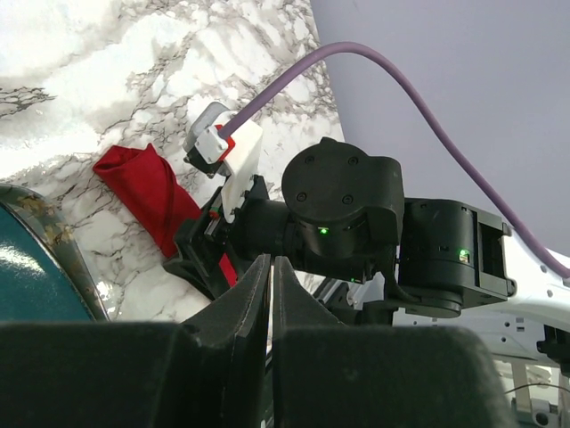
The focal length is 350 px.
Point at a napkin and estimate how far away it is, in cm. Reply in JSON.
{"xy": [147, 192], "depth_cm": 31.9}
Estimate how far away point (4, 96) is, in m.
0.261
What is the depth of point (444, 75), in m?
0.651
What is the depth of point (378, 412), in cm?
2.9
